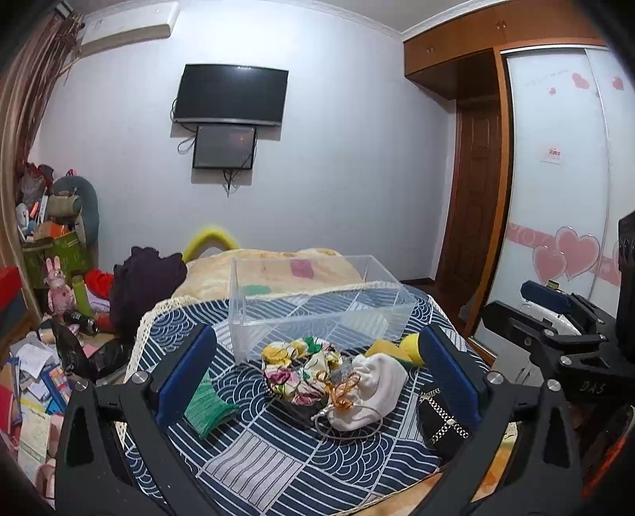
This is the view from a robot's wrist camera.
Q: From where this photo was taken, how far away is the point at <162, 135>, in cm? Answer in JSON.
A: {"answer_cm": 122.1}
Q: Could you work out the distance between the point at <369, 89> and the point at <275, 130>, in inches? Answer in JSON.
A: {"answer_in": 34.5}
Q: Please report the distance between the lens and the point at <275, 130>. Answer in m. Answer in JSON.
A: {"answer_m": 1.500}
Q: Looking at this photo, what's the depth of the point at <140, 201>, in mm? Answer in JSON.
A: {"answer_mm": 1291}
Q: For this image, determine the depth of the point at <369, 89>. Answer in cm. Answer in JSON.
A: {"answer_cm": 162.5}
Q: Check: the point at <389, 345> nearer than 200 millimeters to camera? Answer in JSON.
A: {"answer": false}
